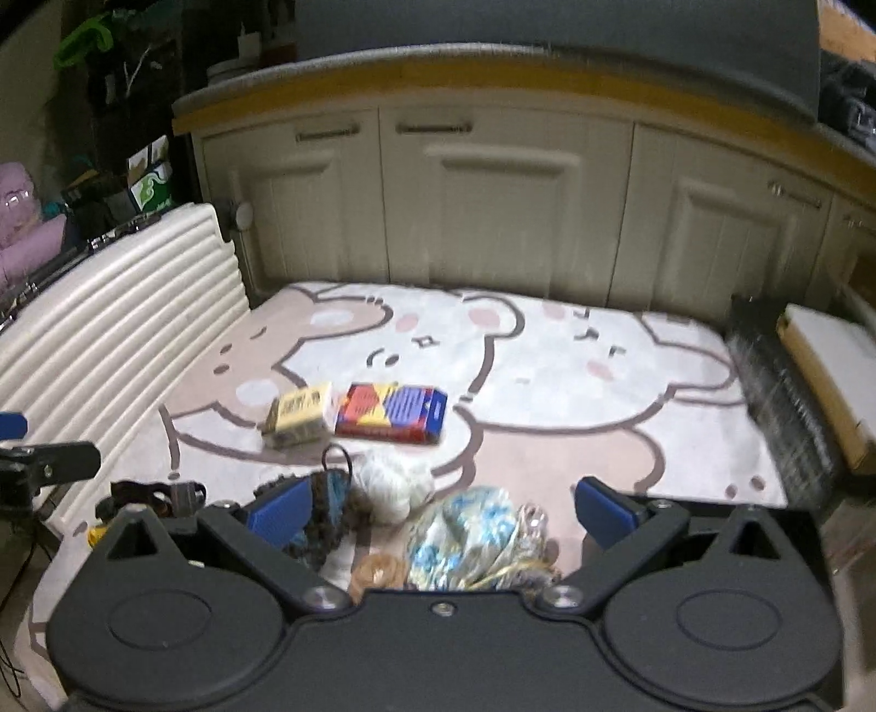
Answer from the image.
- the red Tuborg carton at (384, 411) real-world length: 10 cm
- the red Tuborg carton at (384, 411) z distance from camera: 39 cm
